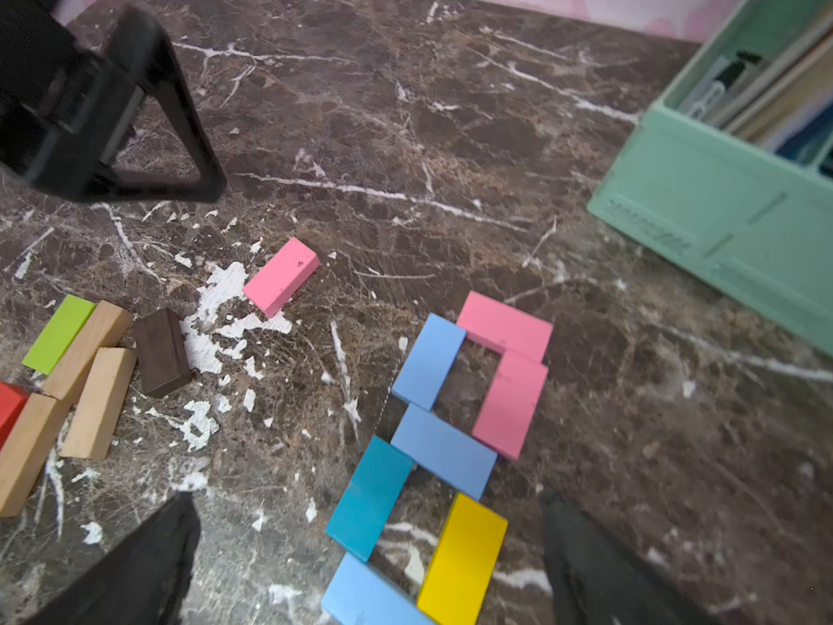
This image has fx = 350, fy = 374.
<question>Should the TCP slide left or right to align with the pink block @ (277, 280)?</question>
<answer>left</answer>
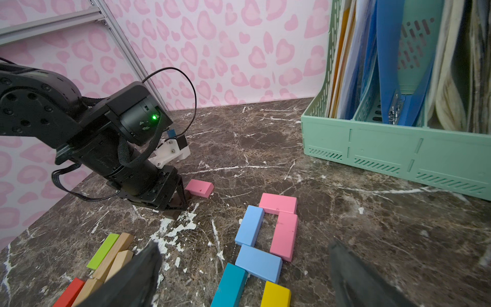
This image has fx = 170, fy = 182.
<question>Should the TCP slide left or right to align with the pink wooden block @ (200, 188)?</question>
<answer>left</answer>
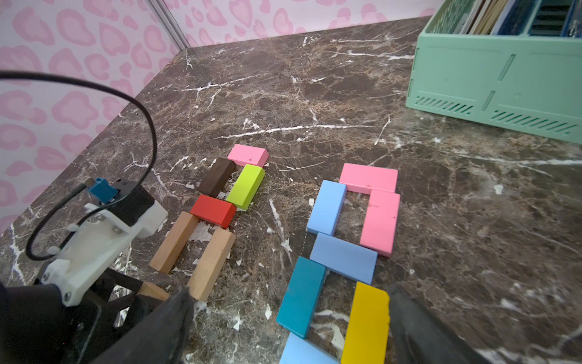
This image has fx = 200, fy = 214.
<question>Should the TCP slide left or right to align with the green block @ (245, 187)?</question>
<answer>left</answer>
